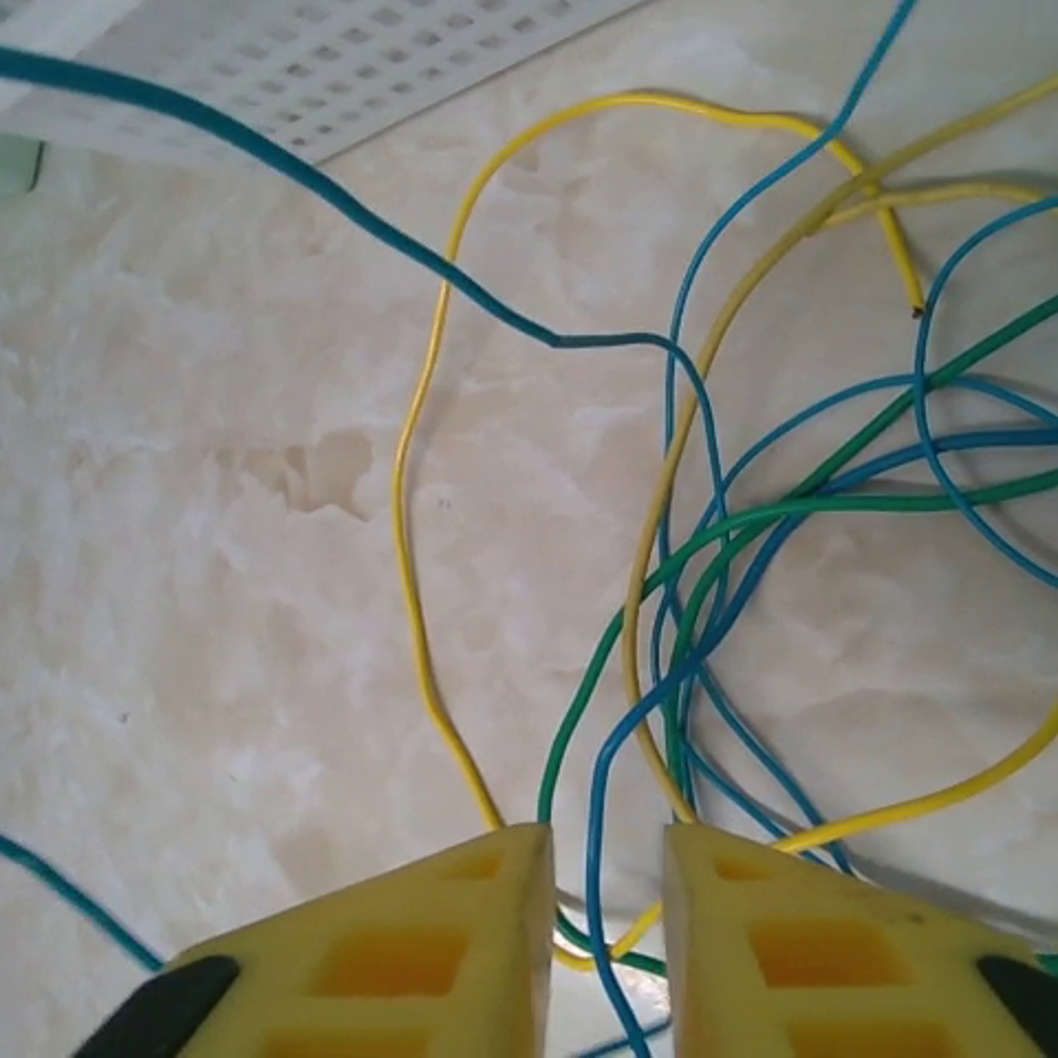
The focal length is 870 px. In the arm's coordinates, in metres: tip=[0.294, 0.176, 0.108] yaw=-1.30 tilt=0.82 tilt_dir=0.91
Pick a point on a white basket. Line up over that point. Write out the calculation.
White basket: at (318, 76)
Where the gripper would land: (862, 784)
Error right in the image: about -0.111 m
Error up in the image: about 0.171 m
Image right, in the arm's axes = (cos(yaw), sin(yaw)) = (cos(-1.30), sin(-1.30)) = (0.267, -0.964)
Image up, in the arm's axes = (-sin(yaw), cos(yaw)) = (0.964, 0.267)
Move = error right * image right + error up * image up = -0.111 * (0.267, -0.964) + 0.171 * (0.964, 0.267) = (0.135, 0.153) m
New position = tip + move = (0.294, 0.176) + (0.135, 0.153) = (0.429, 0.329) m
Distance to move = sqrt(0.135^2 + 0.153^2) = 0.204 m
Lined up already (within 0.02 m)? 0.204 >= 0.02, so no
